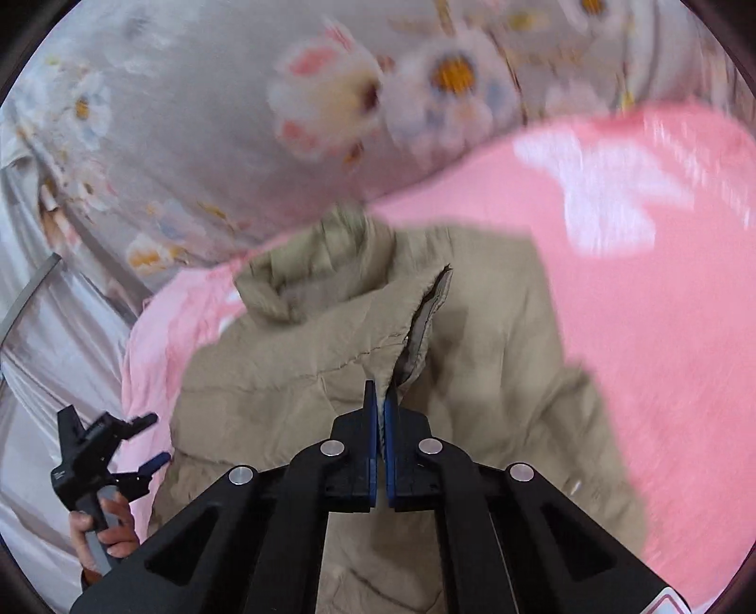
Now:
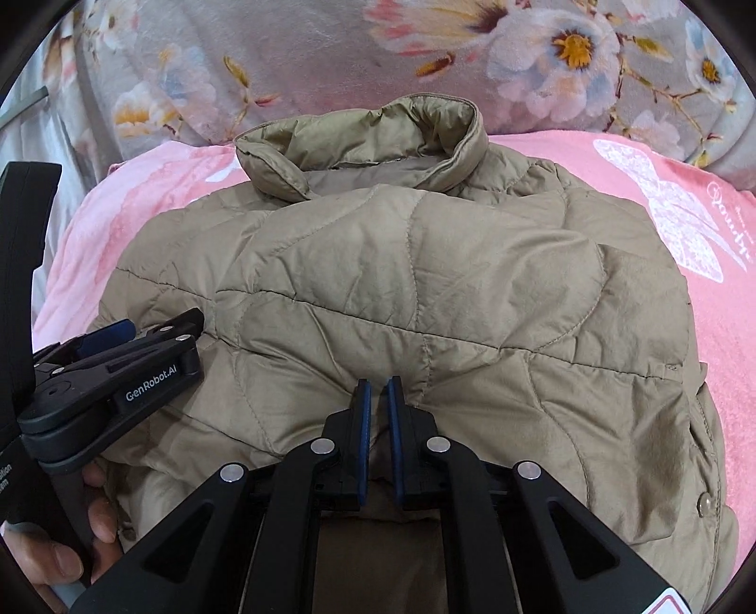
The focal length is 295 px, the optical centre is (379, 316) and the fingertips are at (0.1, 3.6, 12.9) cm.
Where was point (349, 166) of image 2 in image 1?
[317, 274]
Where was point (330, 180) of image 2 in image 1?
[307, 291]
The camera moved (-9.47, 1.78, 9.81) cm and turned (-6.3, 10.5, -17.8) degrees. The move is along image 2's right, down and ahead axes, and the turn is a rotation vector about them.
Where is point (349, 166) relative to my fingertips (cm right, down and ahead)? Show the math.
Same point in image 1: (317, 274)
Lens distortion: significant, but it mostly cancels in the depth
Without the rotation = (317, 274) rotated by (6.3, -10.5, 17.8) degrees = (279, 210)
Parallax in x = 279 - 349 = -70 px
Pixels from centre = 279 - 379 = -100 px
Depth = (focal length · move right - pixels from centre · move ahead) / parallax = (295 · (-9.47) - (-100) · 9.81) / (-70) = (-2793.65 - (-981)) / (-70) = -1812.65 / (-70) = 25.9 cm
Right of the camera ≈ -2.9 cm
Down from the camera ≈ -14.7 cm
Offset = (right, down, depth) - fingertips = (-2.9, -14.7, 25.9) - (0.1, 3.6, 12.9) = (-3.0, -18.3, 13.0) cm
Between the fingers? no
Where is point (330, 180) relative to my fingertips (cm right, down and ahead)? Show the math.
Same point in image 1: (307, 291)
Lens distortion: small
Without the rotation = (307, 291) rotated by (6.3, -10.5, 17.8) degrees = (263, 224)
Parallax in x = 263 - 330 = -67 px
Pixels from centre = 263 - 379 = -116 px
Depth = (focal length · move right - pixels from centre · move ahead) / parallax = (295 · (-9.47) - (-116) · 9.81) / (-67) = (-2793.65 - (-1137.96)) / (-67) = -1655.69 / (-67) = 24.7 cm
Right of the camera ≈ -4.5 cm
Down from the camera ≈ -12.6 cm
Offset = (right, down, depth) - fingertips = (-4.5, -12.6, 24.7) - (0.1, 3.6, 12.9) = (-4.6, -16.2, 11.8) cm
Between the fingers? no
